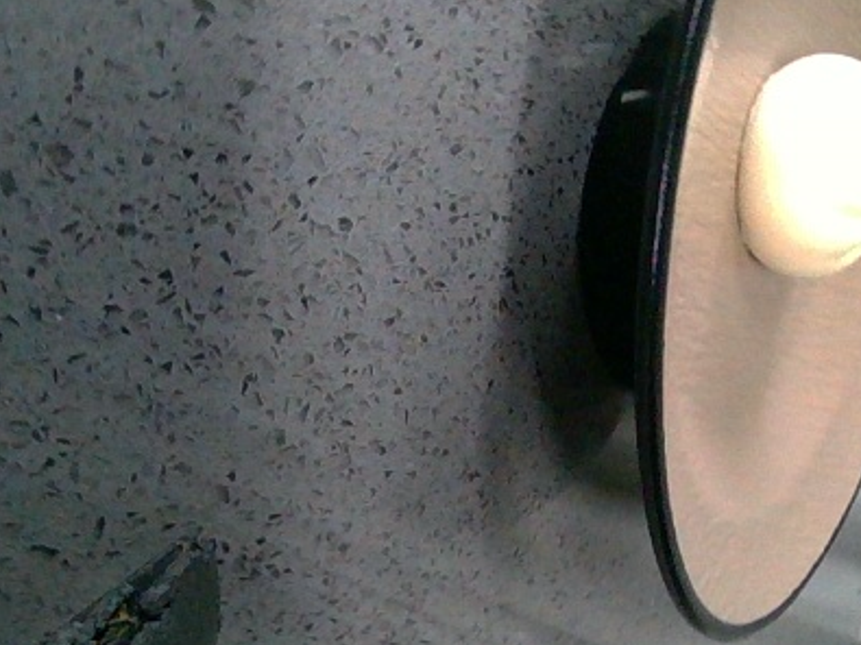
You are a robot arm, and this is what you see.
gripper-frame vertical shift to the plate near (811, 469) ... down: 10.2 cm
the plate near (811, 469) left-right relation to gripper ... right
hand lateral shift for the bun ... right: 7.7 cm
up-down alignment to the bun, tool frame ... up: 0.7 cm
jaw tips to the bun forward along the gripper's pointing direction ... 13.6 cm
